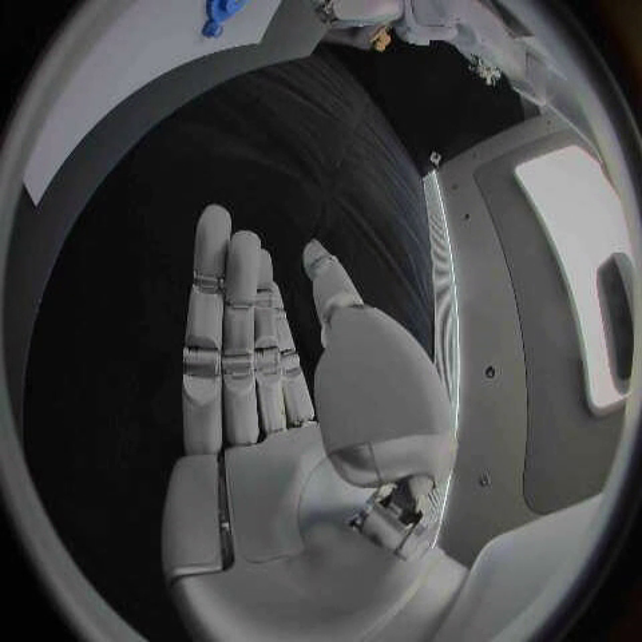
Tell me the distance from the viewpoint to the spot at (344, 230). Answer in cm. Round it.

90

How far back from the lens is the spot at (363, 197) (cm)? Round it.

106

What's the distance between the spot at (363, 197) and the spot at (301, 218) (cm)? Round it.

59

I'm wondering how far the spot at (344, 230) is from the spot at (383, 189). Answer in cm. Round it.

75

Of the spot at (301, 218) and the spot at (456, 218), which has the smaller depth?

spot at (301, 218)

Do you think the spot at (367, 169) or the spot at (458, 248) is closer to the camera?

spot at (367, 169)

